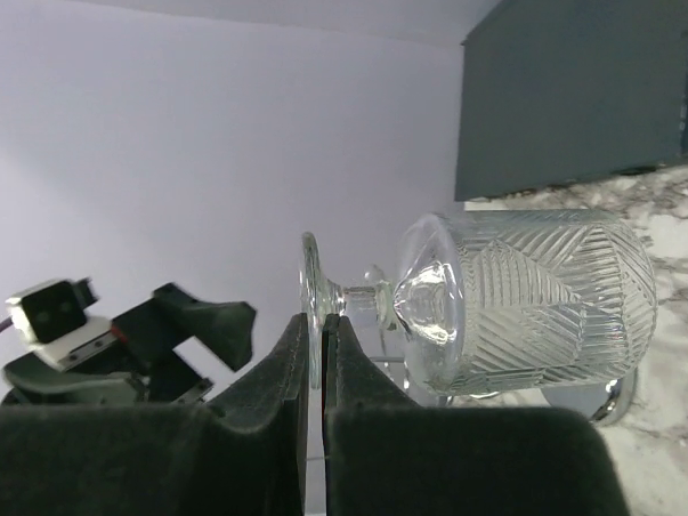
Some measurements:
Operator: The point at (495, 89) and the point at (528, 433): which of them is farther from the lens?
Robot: point at (495, 89)
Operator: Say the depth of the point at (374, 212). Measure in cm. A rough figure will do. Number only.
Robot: 88
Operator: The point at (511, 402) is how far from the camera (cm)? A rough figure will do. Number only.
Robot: 65
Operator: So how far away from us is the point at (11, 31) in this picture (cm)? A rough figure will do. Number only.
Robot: 76
